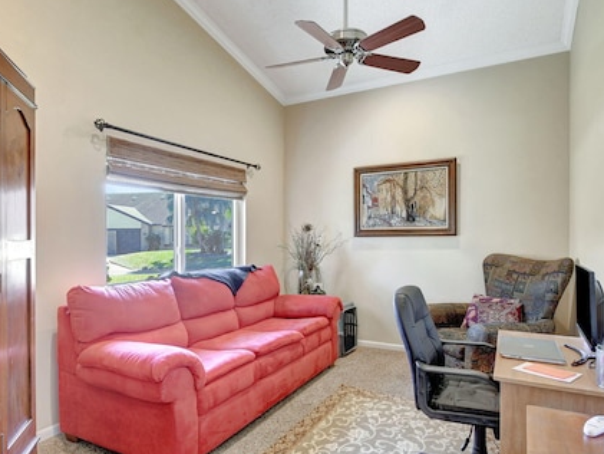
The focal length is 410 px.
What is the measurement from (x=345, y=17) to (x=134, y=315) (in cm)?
280

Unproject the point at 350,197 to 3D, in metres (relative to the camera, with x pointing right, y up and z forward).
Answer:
(0.58, 0.36, 4.98)

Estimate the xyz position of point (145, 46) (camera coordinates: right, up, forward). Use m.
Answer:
(-1.34, 1.53, 3.39)

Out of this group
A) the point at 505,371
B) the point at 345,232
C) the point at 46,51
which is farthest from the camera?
the point at 345,232

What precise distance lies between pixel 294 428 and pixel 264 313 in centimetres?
135

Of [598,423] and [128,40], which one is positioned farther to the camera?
[128,40]

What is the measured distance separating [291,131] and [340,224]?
1430mm

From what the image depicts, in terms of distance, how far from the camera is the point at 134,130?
3250mm

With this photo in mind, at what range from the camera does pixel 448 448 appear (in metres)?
2.57

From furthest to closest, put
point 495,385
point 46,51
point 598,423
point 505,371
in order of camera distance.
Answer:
point 46,51 → point 495,385 → point 505,371 → point 598,423

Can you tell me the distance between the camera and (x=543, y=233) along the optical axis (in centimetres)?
411

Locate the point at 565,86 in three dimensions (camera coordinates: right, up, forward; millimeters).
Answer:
(2507, 1335, 4061)

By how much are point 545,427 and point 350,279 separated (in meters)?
3.61

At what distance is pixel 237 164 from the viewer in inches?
176

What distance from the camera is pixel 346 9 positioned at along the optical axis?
3.33 meters

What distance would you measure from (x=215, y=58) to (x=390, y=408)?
3.70 meters

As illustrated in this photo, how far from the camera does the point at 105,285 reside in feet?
9.91

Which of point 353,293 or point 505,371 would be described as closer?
point 505,371

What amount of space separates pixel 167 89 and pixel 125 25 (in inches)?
23.2

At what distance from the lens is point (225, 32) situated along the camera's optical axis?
423 centimetres

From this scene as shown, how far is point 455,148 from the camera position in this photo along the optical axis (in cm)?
446

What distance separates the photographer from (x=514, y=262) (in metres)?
4.04

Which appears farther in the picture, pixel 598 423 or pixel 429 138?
pixel 429 138
